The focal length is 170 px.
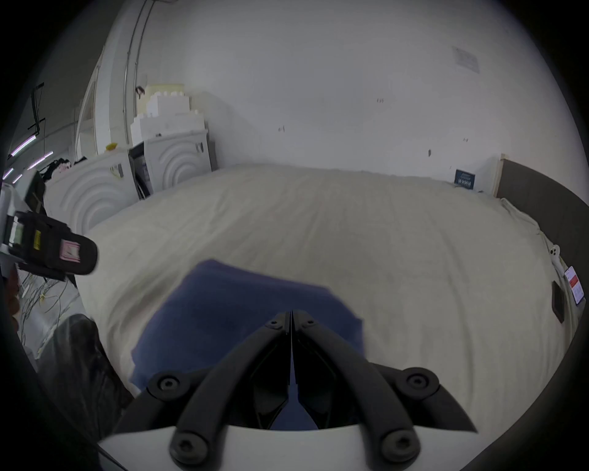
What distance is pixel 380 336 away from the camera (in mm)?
154

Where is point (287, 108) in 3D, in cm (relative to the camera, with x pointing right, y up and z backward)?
(-5.0, 83.5, -94.6)

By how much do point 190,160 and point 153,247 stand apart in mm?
992

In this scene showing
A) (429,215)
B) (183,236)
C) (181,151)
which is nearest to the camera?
(183,236)

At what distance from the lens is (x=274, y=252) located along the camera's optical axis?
28.4 centimetres

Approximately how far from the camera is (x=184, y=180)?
1.004 m

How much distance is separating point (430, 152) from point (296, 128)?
872mm

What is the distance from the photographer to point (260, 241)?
0.312 metres

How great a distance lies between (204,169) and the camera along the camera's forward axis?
1.168 metres

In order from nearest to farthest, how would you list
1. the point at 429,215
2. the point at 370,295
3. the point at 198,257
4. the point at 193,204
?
the point at 370,295 < the point at 198,257 < the point at 429,215 < the point at 193,204

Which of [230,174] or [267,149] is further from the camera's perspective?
[267,149]

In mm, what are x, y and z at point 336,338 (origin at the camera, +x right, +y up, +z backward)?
(19, -47, -70)

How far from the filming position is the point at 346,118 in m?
0.874

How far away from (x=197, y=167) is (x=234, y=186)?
725 millimetres

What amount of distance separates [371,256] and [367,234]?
0.068 meters

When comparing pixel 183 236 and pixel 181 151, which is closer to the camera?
pixel 183 236

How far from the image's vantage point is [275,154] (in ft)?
3.743

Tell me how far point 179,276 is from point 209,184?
1.979 ft

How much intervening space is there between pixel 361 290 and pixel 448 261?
19.4cm

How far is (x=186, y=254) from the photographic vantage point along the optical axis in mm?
284

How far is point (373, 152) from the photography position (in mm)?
921

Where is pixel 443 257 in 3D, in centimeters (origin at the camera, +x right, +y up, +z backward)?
(27.4, -4.0, -24.4)

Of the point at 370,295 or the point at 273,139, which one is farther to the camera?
the point at 273,139
